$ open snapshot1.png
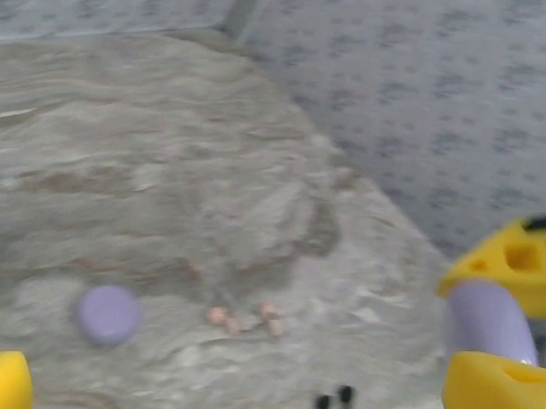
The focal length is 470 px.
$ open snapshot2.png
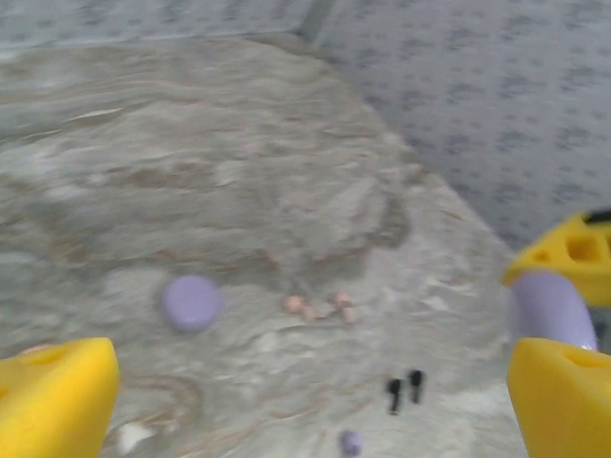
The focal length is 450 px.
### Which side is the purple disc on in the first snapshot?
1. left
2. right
1.

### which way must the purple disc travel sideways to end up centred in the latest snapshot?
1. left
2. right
2.

